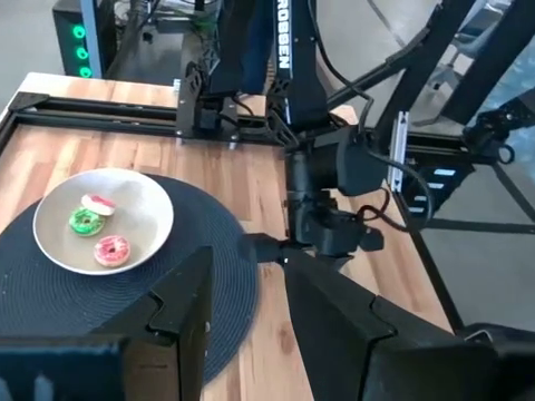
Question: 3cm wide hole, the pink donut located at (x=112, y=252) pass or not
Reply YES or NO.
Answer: NO

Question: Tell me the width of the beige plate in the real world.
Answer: 19.6cm

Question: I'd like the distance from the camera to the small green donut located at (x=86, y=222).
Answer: 53.5cm

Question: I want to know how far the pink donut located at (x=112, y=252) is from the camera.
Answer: 50.8cm

